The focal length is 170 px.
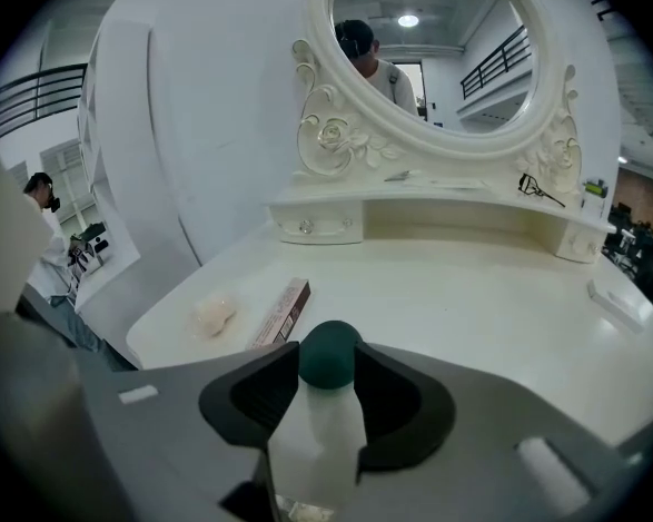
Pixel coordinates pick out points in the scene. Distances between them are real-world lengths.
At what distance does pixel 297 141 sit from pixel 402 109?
0.22 metres

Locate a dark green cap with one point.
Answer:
(329, 355)

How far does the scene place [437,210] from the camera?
0.978ft

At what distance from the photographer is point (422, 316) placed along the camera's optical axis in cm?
14.4

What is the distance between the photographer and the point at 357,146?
0.29 metres

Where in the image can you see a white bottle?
(318, 435)

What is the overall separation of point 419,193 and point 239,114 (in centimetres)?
50.1

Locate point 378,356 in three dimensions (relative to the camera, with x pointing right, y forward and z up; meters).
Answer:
(0.025, 0.072, -0.046)

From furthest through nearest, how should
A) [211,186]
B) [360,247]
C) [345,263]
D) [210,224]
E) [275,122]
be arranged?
1. [210,224]
2. [211,186]
3. [275,122]
4. [360,247]
5. [345,263]

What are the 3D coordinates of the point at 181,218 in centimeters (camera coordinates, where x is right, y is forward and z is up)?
(-69.6, 65.4, 20.2)

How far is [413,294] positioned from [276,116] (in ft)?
1.55

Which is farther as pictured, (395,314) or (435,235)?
(435,235)

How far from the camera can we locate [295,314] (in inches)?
6.23

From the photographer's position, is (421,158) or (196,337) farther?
(421,158)

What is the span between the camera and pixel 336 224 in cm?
27.0

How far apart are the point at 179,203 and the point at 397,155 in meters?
0.87

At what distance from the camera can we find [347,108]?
252mm

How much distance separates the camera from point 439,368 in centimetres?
5.4

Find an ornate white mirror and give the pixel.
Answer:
(438,58)

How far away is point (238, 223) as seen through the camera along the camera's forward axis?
0.55 metres
